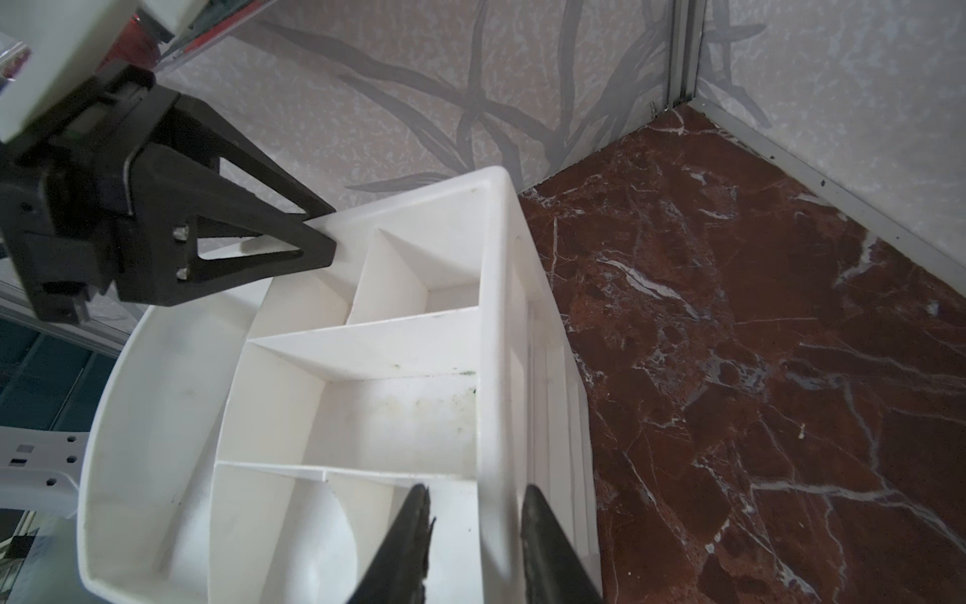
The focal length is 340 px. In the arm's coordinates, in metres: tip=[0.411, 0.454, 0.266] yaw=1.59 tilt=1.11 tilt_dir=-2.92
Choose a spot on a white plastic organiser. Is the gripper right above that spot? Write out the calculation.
White plastic organiser: pixel (397, 359)
Spot straight below the gripper: (584, 539)
Error right in the picture ≈ -0.050 m
Error up in the picture ≈ 0.061 m
Picture right, in the arm's axes = (cos(yaw), sin(yaw)) = (cos(1.59), sin(1.59)) = (-0.019, 1.000)
Picture up, in the arm's axes = (-sin(yaw), cos(yaw)) = (-1.000, -0.019)
Move = error right × picture right + error up × picture up = -0.050 × (-0.019, 1.000) + 0.061 × (-1.000, -0.019) = (-0.060, -0.051) m
New position = tip + move = (0.411, 0.454) + (-0.060, -0.051) = (0.351, 0.403) m
Distance to move = √((-0.060)² + (-0.051)²) = 0.079 m
Lined up (within 0.02 m)? 0.079 ≥ 0.02, so no
